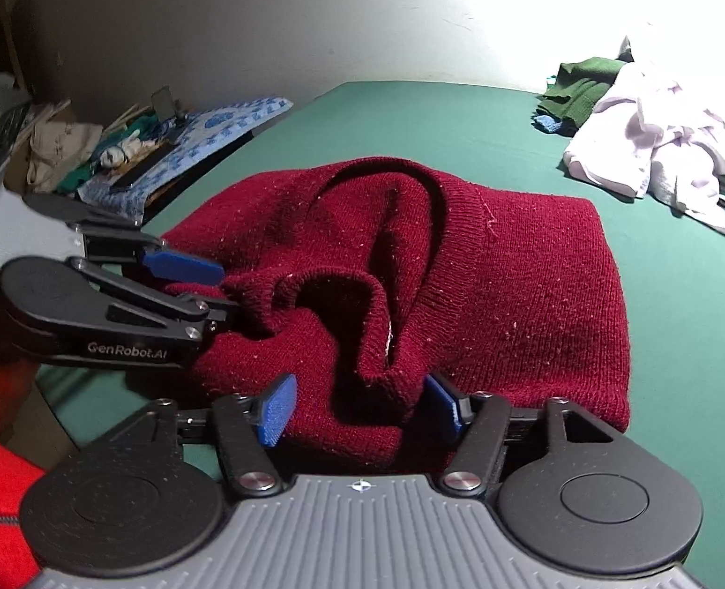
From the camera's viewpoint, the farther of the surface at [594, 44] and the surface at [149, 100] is the surface at [149, 100].
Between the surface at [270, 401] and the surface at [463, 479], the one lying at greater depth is the surface at [270, 401].
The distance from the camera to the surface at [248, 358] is 16.5 centimetres.
